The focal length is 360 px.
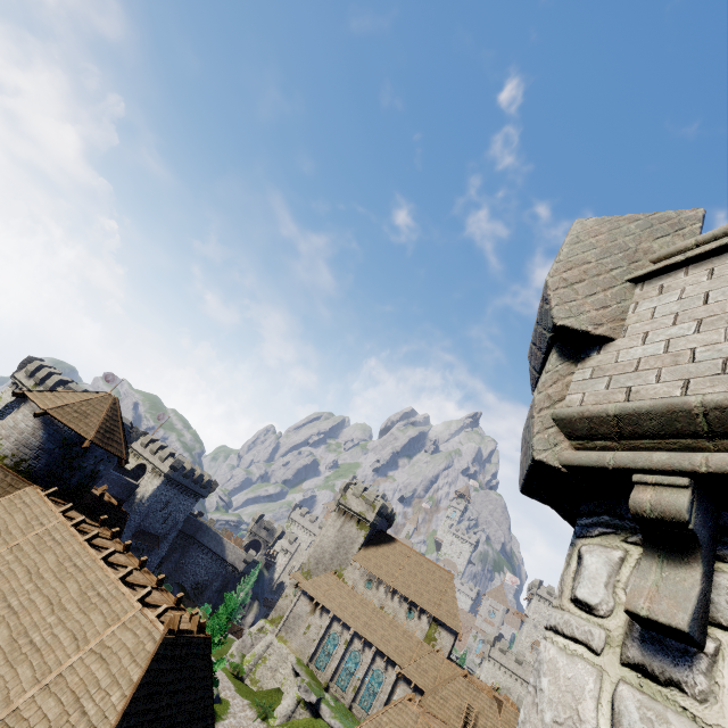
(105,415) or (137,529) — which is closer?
(105,415)

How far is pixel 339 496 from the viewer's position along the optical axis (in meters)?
54.3

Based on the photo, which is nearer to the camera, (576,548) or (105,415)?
(576,548)

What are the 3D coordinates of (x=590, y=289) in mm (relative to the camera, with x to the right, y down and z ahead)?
(2326, -764, 3730)

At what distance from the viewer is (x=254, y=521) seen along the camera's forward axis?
71.0 metres

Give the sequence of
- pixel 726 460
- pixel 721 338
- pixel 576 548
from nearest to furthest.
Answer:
pixel 726 460, pixel 721 338, pixel 576 548

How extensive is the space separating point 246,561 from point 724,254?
7491cm

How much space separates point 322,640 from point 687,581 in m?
50.8

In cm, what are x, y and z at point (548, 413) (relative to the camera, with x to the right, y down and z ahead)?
(167, 45, 328)

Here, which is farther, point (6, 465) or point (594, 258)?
point (6, 465)

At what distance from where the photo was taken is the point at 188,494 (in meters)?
59.2

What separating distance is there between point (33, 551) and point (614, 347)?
65.3ft

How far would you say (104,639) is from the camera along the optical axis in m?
11.7

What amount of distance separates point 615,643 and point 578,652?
9.9 inches

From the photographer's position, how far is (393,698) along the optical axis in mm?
37875

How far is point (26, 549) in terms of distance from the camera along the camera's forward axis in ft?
46.1

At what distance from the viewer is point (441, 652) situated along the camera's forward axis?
1512 inches

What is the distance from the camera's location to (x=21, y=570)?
43.8ft

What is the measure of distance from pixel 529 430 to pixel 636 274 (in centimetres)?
191

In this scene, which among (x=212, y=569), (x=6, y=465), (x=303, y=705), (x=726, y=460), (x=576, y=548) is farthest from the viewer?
(x=212, y=569)

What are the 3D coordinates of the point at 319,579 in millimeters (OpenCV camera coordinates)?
(-5748, 27574, 46562)

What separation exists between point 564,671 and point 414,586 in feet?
169

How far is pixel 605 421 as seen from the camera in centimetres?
283
